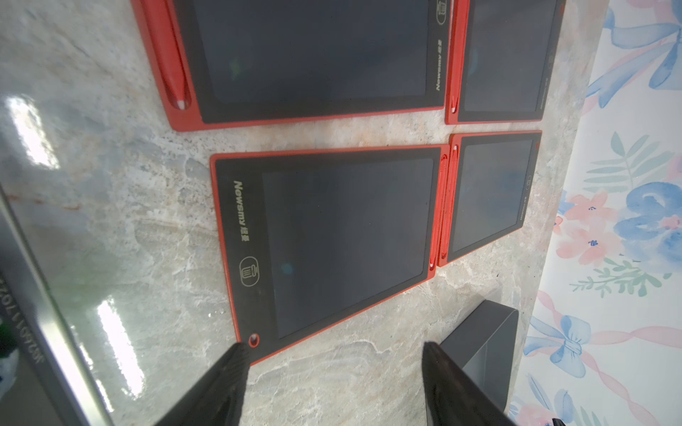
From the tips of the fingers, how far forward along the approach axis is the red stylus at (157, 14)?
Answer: 7.5 cm
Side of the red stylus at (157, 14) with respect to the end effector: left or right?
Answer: left
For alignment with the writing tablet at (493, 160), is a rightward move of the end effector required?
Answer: yes
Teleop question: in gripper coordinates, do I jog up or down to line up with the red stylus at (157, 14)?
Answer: up
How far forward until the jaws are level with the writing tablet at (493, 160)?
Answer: 23.6 cm
